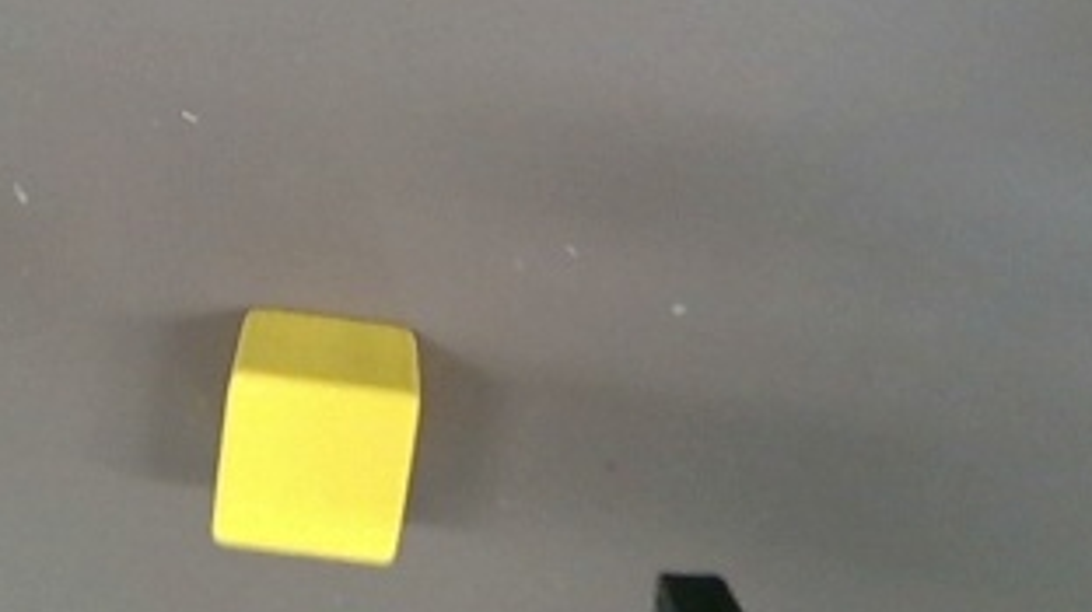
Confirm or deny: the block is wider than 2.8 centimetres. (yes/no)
Yes
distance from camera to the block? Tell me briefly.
Maybe 35.3 centimetres.
